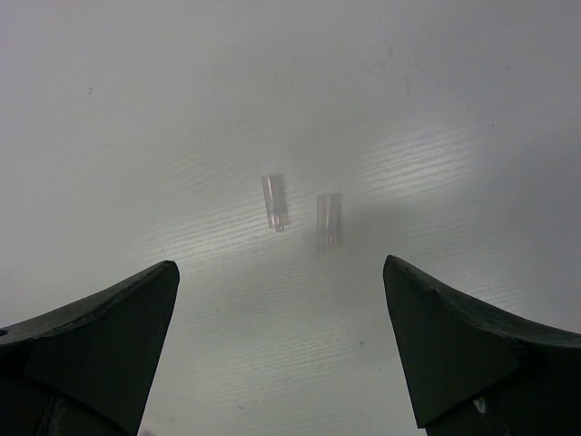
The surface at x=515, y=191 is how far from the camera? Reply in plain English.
Roughly 237 mm from the viewpoint.
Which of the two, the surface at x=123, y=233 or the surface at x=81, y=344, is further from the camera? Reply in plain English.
The surface at x=123, y=233 is further away.
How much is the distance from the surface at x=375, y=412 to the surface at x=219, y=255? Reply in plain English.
Looks like 168 mm.
